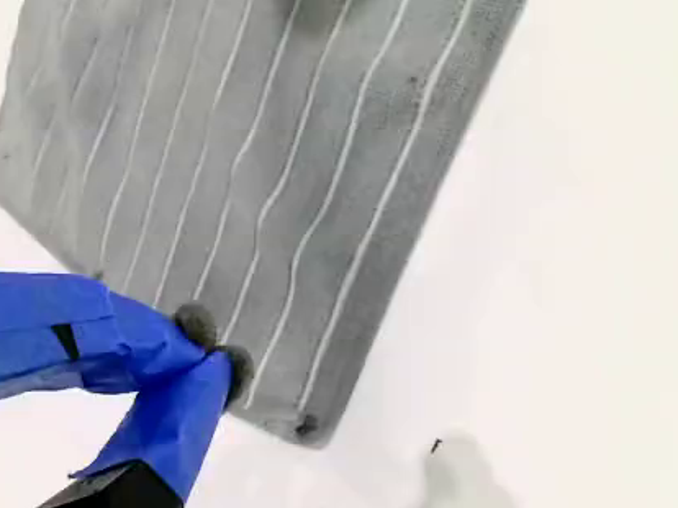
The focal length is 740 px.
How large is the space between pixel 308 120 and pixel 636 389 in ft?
0.48

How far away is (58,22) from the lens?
38.3 cm

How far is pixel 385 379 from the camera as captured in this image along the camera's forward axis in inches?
10.44

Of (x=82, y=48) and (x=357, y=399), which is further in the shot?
(x=82, y=48)

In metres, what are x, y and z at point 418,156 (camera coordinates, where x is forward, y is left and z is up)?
(0.257, -0.027, 0.033)

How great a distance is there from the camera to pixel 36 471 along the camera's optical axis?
1.218 feet

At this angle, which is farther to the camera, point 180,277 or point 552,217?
point 180,277

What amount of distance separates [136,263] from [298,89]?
11.6 centimetres

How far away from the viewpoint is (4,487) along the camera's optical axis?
1.271 feet

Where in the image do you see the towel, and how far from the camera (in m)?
[267, 90], 0.294 m

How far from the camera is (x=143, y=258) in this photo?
335 mm

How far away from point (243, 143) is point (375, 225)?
0.235ft

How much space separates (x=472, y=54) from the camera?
0.25 m

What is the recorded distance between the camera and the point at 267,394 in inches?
11.43

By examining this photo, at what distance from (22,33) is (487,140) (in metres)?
0.28

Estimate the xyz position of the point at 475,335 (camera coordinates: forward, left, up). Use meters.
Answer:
(0.247, -0.045, -0.027)

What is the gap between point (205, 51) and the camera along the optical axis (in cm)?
31.7
